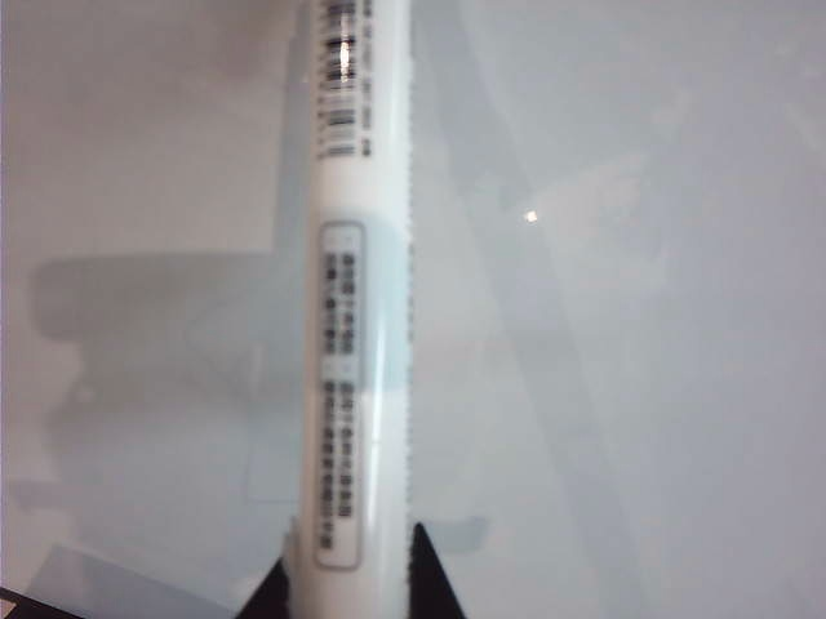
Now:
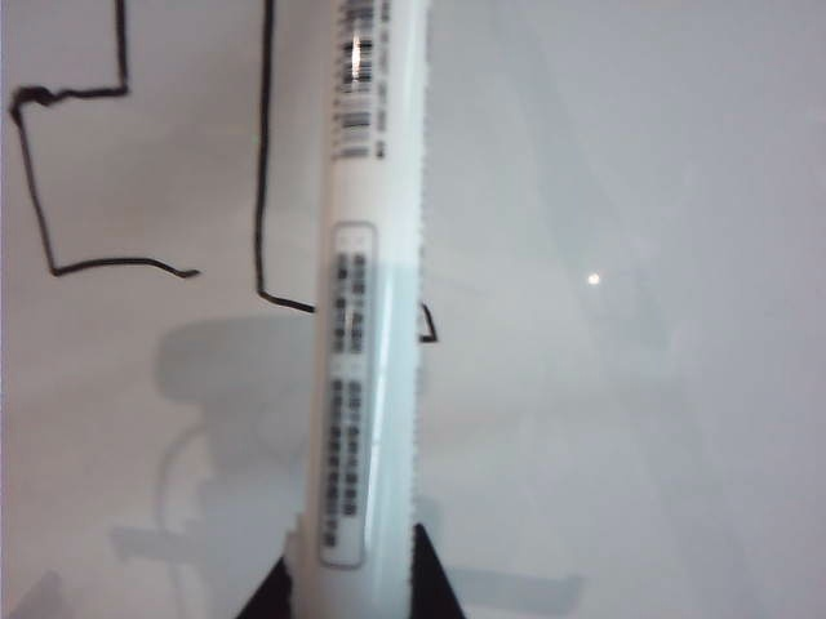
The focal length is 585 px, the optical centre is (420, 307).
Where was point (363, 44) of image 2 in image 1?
moved
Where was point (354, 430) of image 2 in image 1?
moved
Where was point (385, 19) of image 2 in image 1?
moved
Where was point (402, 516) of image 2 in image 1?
moved
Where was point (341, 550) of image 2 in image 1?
moved
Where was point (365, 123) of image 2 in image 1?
moved
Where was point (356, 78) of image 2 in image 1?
moved
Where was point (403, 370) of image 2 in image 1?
moved
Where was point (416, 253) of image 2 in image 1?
moved
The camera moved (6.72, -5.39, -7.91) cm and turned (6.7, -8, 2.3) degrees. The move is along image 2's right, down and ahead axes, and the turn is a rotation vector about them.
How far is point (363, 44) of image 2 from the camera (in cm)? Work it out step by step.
In image 1: it moved, so can't triangulate
Depth by eye ≈ 7.7 cm
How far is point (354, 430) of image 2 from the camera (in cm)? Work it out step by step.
In image 1: it moved, so can't triangulate
Depth by eye ≈ 7.5 cm
